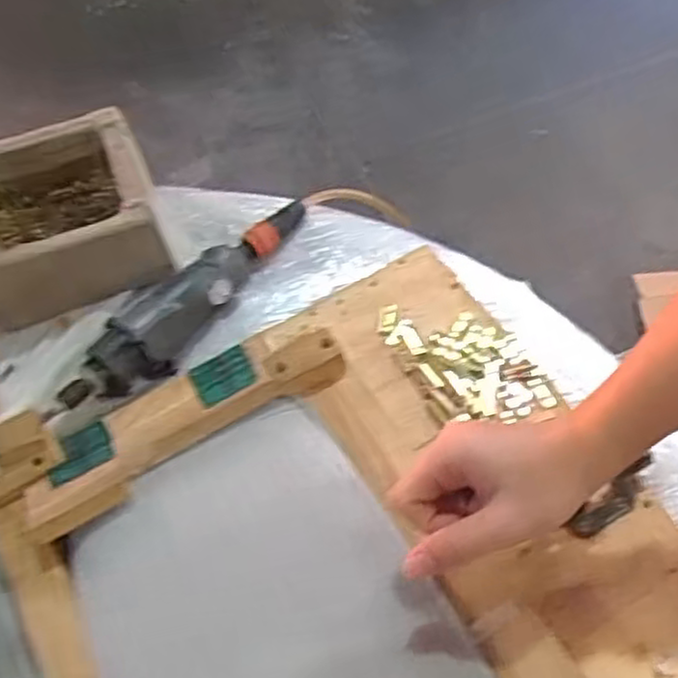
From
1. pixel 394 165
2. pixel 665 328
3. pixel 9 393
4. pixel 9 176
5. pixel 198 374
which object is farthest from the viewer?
pixel 394 165

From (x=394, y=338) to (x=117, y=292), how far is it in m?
0.274

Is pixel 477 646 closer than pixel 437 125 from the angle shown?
Yes

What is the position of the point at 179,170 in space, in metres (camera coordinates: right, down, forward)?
(-0.433, -0.462, 2.220)

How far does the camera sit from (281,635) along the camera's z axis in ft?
1.518

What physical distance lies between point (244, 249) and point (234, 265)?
2.6 centimetres

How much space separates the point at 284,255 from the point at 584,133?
1538 millimetres

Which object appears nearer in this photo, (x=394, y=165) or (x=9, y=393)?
(x=9, y=393)

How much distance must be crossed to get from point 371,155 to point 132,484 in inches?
65.47

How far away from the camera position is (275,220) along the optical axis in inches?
30.48

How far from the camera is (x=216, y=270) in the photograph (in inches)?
28.37

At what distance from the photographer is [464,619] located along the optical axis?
462mm

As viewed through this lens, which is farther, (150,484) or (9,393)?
(9,393)

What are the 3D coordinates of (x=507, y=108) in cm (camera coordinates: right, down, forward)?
(47.6, -64.1, 210.5)

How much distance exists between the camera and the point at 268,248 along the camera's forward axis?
75.8cm

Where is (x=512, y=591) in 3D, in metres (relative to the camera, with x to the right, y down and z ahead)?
(0.124, 0.181, 0.510)

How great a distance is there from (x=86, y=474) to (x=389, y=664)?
260 millimetres

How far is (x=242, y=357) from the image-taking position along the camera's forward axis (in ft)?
2.000

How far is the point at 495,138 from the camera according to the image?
6.728ft

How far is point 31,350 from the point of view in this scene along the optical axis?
73.4cm

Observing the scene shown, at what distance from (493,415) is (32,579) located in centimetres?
35.5

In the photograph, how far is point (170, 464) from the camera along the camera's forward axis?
0.564 metres

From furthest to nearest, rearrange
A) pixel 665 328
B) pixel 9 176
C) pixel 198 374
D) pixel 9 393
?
pixel 9 176
pixel 9 393
pixel 198 374
pixel 665 328
